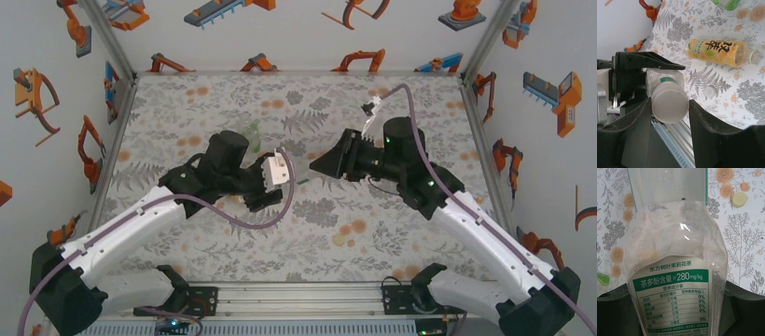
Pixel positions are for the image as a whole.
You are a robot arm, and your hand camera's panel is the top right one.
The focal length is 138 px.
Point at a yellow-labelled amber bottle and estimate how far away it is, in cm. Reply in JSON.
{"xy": [719, 52], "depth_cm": 33.8}
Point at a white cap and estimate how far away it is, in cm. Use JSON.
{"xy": [668, 99], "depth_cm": 13.5}
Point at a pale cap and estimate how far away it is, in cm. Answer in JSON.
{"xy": [710, 91], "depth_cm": 41.8}
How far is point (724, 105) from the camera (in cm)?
37.8
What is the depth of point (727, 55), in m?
0.323
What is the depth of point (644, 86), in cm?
26.0
